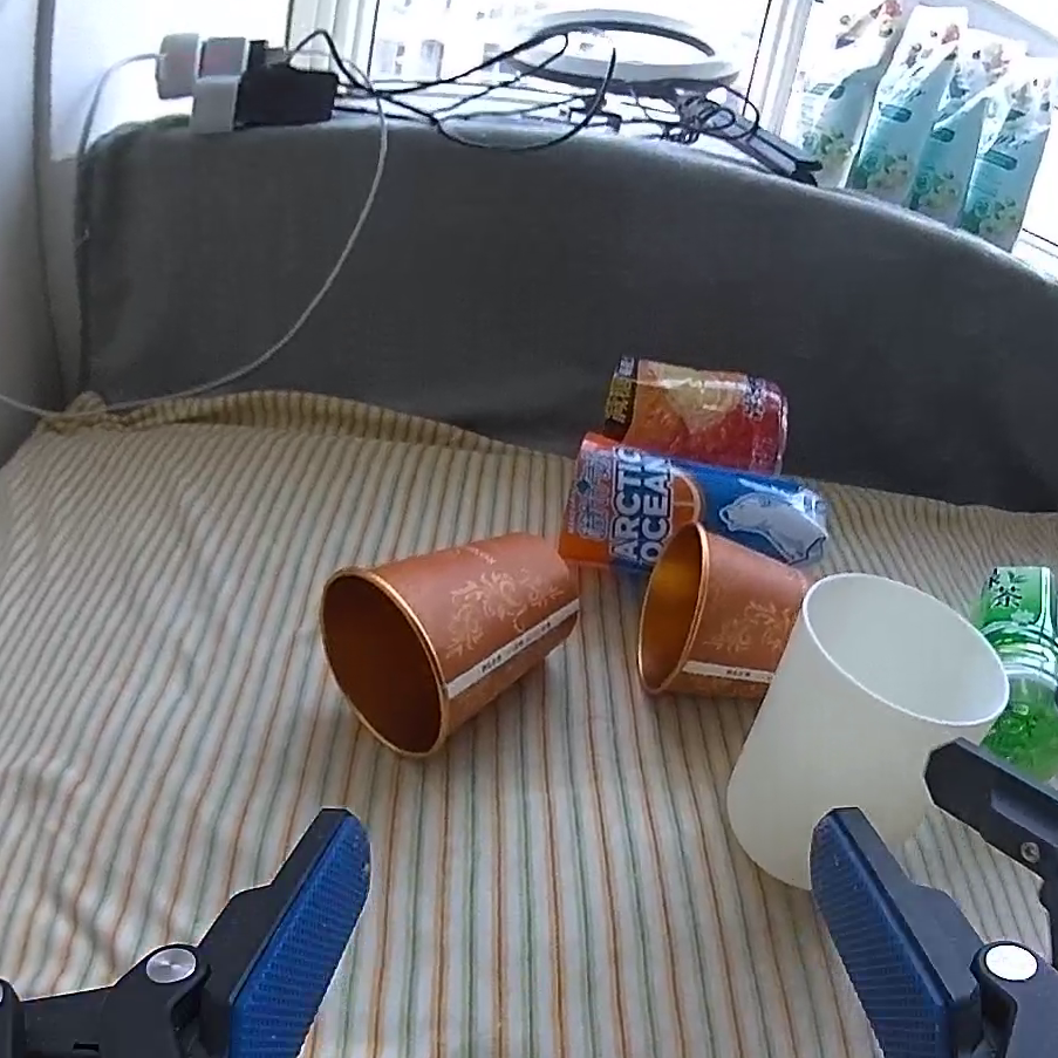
Operator: Does the orange paper cup @ (431,634) fit in 10 centimeters of space side to side? Reply YES or NO.
Robot: YES.
